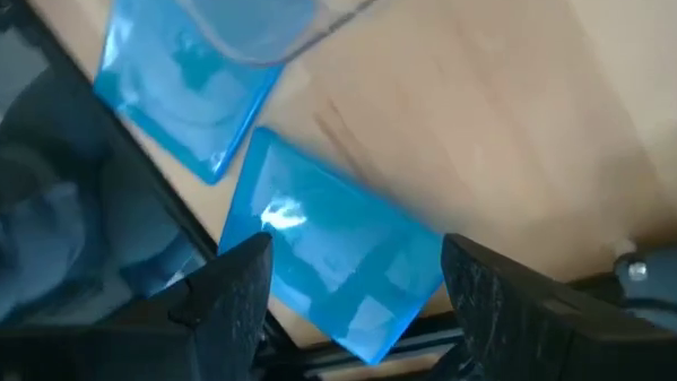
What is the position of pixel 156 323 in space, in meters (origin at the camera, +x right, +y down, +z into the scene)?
(-0.028, 0.021, 0.056)

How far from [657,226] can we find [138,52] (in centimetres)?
37.6

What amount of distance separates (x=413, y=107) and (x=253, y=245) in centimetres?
17.0

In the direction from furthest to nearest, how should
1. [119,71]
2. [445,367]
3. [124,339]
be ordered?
[119,71]
[445,367]
[124,339]

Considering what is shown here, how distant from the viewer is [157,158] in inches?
13.19

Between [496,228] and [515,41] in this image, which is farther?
[496,228]

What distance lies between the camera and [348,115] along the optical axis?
25.1 centimetres

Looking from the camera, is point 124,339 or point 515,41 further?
point 515,41

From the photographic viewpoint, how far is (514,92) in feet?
0.680

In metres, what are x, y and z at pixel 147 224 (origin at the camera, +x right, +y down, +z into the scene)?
(-0.191, 0.034, 0.362)

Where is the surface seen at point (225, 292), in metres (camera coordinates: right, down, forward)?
(-0.021, 0.019, 0.068)

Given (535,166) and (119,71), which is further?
(119,71)

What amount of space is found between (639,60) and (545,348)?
0.592 ft

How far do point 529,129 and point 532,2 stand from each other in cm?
6.6

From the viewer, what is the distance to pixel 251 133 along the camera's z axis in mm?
282

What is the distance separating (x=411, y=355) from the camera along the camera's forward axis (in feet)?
0.968

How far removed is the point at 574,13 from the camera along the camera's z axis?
0.597 ft

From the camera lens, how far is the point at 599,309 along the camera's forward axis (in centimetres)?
6.2

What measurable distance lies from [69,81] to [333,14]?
10.66 inches

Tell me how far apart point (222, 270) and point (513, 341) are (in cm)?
6.3

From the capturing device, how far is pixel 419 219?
26.5cm

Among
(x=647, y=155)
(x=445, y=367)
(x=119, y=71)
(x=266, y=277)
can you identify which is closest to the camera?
(x=266, y=277)

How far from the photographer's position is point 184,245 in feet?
1.161
